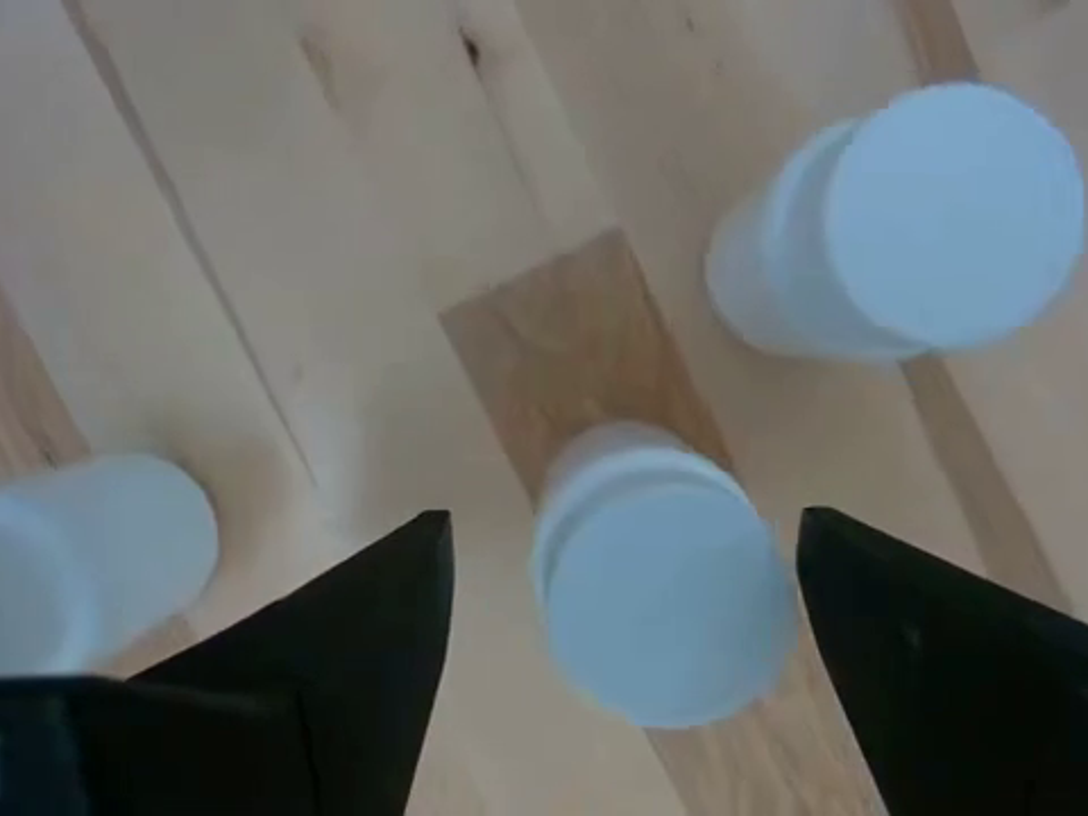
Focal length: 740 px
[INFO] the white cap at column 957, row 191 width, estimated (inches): 1.4
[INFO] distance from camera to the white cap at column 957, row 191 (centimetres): 9.7
